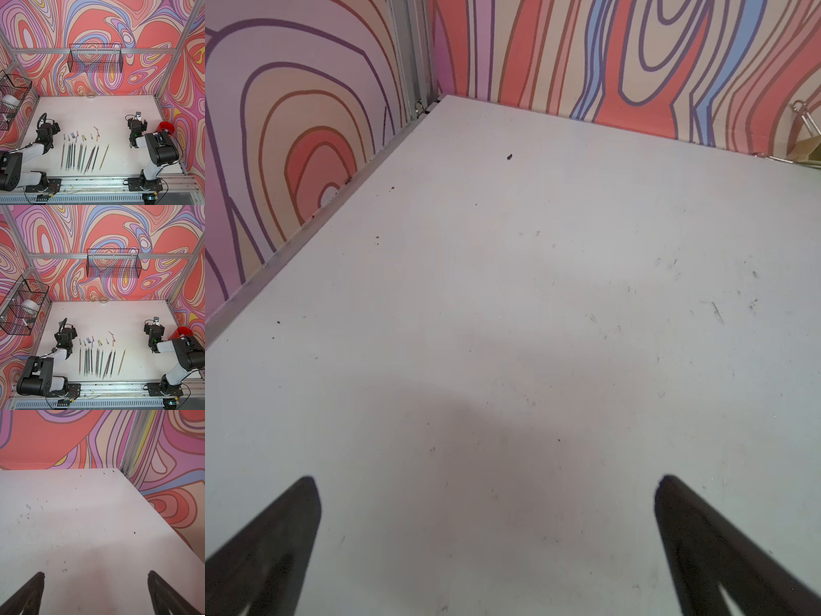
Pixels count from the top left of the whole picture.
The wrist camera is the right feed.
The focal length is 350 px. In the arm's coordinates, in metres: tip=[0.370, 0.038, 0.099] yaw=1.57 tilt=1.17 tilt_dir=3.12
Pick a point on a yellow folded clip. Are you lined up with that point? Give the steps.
Yellow folded clip: pixel (820, 149)
Spot straight below the gripper: (480, 544)
Error right in the picture: about 0.324 m
Error up in the picture: about 0.293 m
Picture right, in the arm's axes = (cos(yaw), sin(yaw)) = (cos(1.57), sin(1.57)) = (0.001, 1.000)
Picture up, in the arm's axes = (-sin(yaw), cos(yaw)) = (-1.000, 0.001)
Move = error right * picture right + error up * picture up = 0.324 * (0.001, 1.000) + 0.293 * (-1.000, 0.001) = (-0.293, 0.324) m
New position = tip + move = (0.370, 0.038) + (-0.293, 0.324) = (0.077, 0.362) m
Distance to move = sqrt((-0.293)^2 + 0.324^2) = 0.437 m
Lined up (within 0.02 m)? 0.437 >= 0.02, so no
